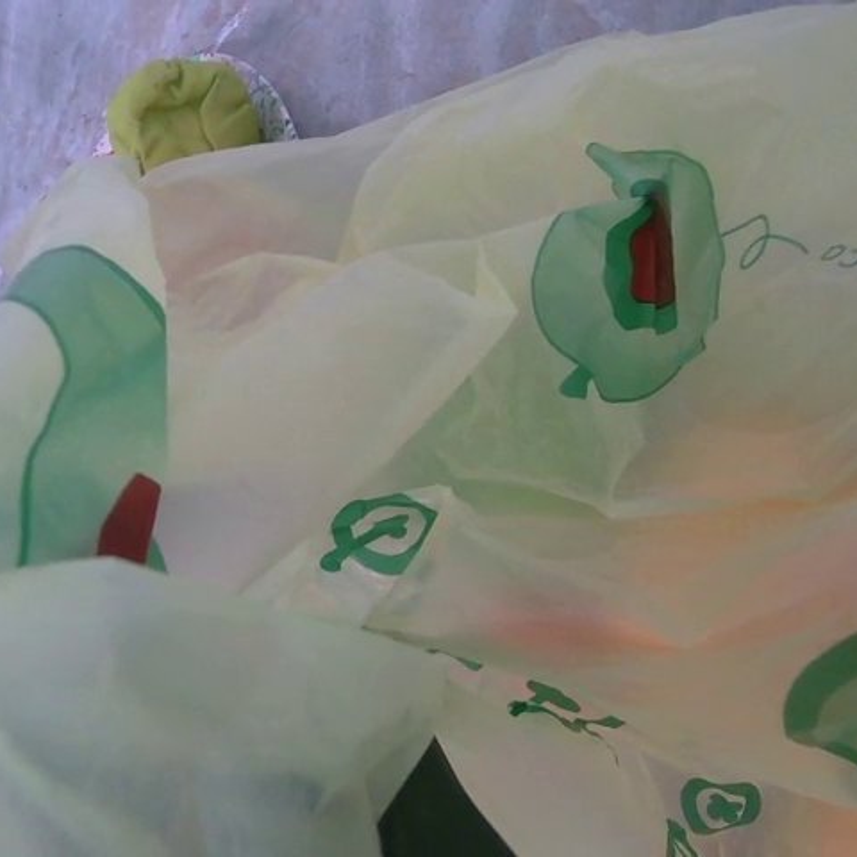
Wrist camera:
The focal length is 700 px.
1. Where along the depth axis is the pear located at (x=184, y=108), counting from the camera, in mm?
The camera is 292 millimetres from the pear located at (x=184, y=108).
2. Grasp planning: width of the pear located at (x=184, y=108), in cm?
I'd say 4.1 centimetres.
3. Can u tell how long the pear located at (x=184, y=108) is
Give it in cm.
About 6.2 centimetres, I think.
